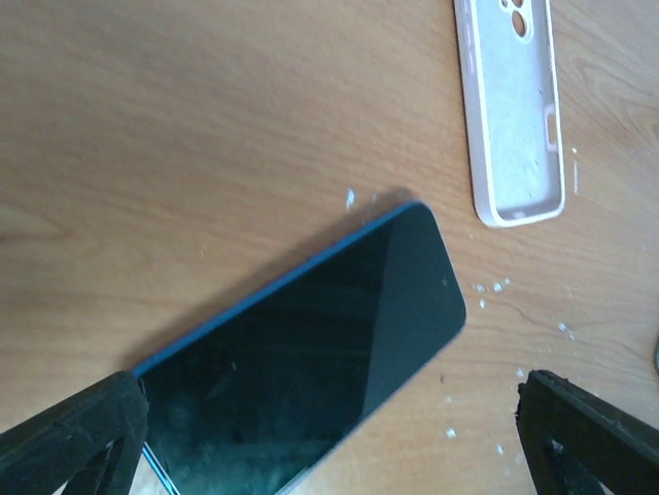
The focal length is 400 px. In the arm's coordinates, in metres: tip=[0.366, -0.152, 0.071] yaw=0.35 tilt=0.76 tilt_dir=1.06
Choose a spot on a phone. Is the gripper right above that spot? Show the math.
Phone: pixel (264, 389)
Spot straight below the gripper: (240, 354)
Offset right in the picture: about 0.009 m
Offset up in the picture: about -0.014 m
Picture right, in the arm's axes = (cos(yaw), sin(yaw)) = (cos(0.35), sin(0.35)) = (0.939, 0.343)
Picture up, in the arm's axes = (-sin(yaw), cos(yaw)) = (-0.343, 0.939)
Move = offset right * picture right + offset up * picture up = 0.009 * (0.939, 0.343) + (-0.014) * (-0.343, 0.939) = (0.013, -0.010) m
Target = tip + move = (0.366, -0.152) + (0.013, -0.010) = (0.379, -0.162) m
Distance to move = sqrt(0.013^2 + (-0.010)^2) = 0.016 m
Lined up (within 0.02 m)? 0.016 < 0.02, so yes
